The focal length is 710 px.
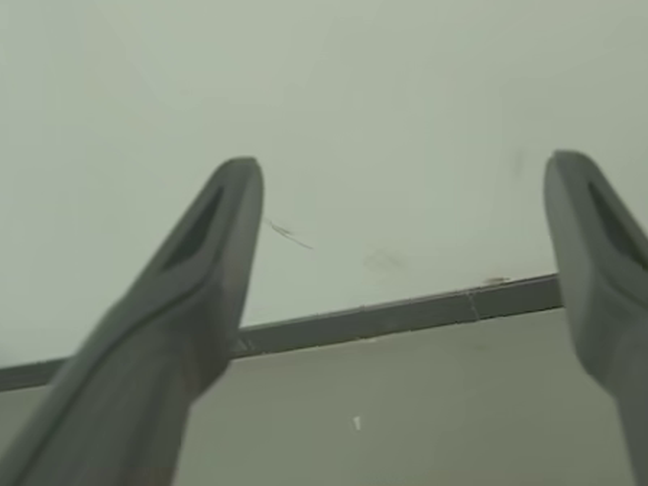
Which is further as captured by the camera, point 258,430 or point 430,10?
point 258,430

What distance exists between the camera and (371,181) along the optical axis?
68.2 cm

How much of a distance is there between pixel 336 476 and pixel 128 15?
0.472m

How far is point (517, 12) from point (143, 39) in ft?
1.042

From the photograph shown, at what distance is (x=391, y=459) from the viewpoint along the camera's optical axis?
72.0 cm

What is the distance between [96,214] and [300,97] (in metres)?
0.304

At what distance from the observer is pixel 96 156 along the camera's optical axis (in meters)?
0.739

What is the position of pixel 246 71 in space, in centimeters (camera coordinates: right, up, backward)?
(-6.7, 15.0, -62.1)

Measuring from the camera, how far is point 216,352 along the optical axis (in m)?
0.090

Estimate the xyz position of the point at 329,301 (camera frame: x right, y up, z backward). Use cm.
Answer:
(0.8, -6.4, -82.5)

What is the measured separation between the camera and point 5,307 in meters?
0.975

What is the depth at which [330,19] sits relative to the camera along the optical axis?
0.564 m

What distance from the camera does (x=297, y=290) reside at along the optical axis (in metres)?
0.821

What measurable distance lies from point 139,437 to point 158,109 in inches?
24.92

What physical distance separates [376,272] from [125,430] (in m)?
0.703

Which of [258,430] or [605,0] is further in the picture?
[258,430]

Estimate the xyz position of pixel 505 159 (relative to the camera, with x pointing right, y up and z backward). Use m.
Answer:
(0.162, 0.074, -0.628)

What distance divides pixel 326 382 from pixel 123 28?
1.442ft

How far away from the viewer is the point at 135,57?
63.6cm

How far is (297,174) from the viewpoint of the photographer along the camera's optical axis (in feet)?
2.278
